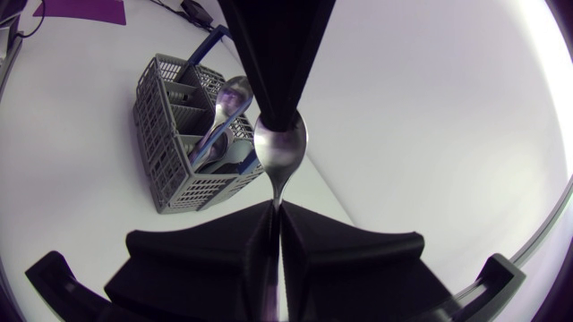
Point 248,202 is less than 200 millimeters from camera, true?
No.
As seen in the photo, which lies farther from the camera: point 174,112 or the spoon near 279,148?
point 174,112
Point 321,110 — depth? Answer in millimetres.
755
